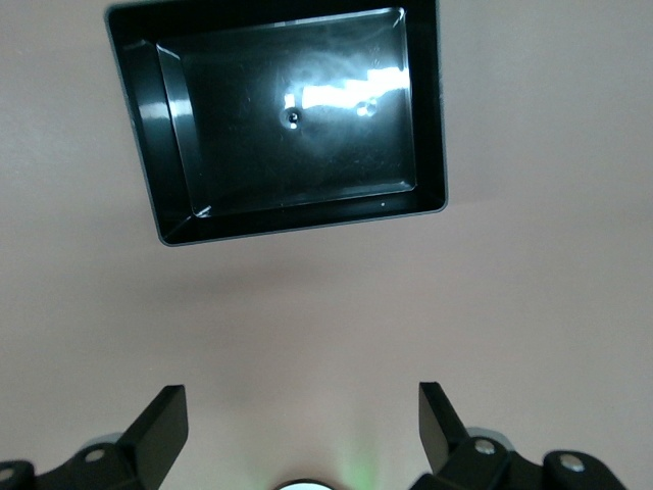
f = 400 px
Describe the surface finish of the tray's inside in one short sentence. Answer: It is smooth and glossy, with bright light reflecting off it.
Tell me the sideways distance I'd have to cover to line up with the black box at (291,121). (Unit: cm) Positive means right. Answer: -3.4
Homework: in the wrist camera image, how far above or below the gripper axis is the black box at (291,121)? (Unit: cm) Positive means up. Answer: 17.8
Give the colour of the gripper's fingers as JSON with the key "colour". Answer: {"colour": "black"}
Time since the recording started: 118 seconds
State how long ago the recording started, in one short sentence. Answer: The recording started 118 seconds ago.
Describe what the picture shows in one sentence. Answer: A shiny black rectangular tray sits on a plain pale surface, with the two dark fingers of a gripper visible at the bottom of the view.
